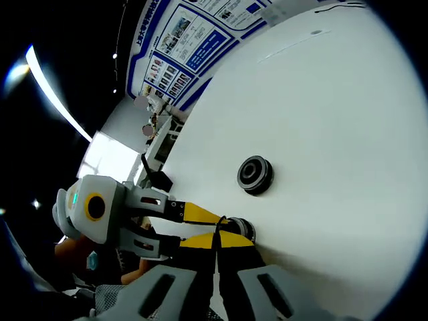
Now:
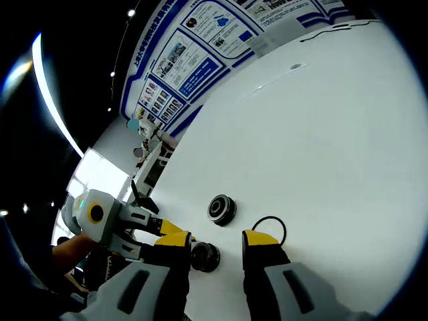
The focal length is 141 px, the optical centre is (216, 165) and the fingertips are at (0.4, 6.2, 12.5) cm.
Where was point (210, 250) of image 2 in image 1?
[245, 227]
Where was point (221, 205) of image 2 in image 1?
[256, 169]
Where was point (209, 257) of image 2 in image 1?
[243, 235]
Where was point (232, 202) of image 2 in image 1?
[269, 165]
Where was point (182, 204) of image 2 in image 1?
[203, 174]
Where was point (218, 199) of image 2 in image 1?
[251, 161]
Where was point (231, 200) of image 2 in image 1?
[268, 163]
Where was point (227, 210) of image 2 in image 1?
[264, 176]
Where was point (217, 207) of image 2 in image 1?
[251, 172]
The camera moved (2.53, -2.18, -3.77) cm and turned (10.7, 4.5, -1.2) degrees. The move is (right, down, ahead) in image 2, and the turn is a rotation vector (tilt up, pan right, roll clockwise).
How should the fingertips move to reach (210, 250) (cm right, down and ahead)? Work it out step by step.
Match in image 1: (245, 227)
Lens distortion: too large to triangulate
Depth ≈ 15.4 cm
Right of the camera ≈ -0.7 cm
Down from the camera ≈ 10.6 cm
Offset = (right, down, depth) − fingertips = (-0.7, 10.6, 15.4) − (0.4, 6.2, 12.5) = (-1.1, 4.4, 2.9) cm
Would closing now pinch that exact spot? no
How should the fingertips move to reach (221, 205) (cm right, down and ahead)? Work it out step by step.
Match in image 1: (256, 169)
Lens distortion: small
Corrected for the turn = (256, 169) rotated by (-10.7, -4.5, 1.2) degrees = (245, 196)
Disparity in x = 245 − 221 = 24 px
Pixels from centre = 245 − 216 = 29 px
Depth = (focal length × move right − pixels from centre × move ahead) ÷ disparity = (141 × 2.53 − 29 × (-3.77)) ÷ 24 = (356.73 − (-109.33)) ÷ 24 = 466.06 ÷ 24 = 19.4 cm
Right of the camera ≈ 0.6 cm
Down from the camera ≈ 5.7 cm
Offset = (right, down, depth) − fingertips = (0.6, 5.7, 19.4) − (0.4, 6.2, 12.5) = (0.2, -0.5, 6.9) cm
Would closing now pinch that exact spot? no
